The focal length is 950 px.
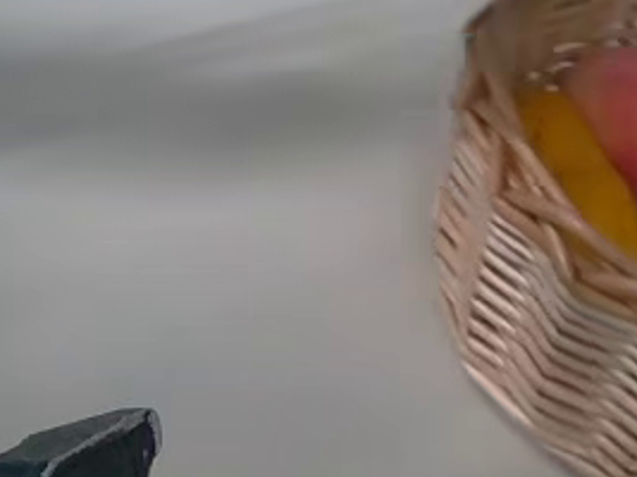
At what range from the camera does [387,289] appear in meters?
0.34

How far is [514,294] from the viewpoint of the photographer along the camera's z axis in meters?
0.27

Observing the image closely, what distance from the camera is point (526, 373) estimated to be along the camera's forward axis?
282 mm

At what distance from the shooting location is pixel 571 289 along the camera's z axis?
242mm

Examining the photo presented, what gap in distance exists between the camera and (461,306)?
30.9 cm

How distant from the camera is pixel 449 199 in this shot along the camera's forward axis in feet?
1.01
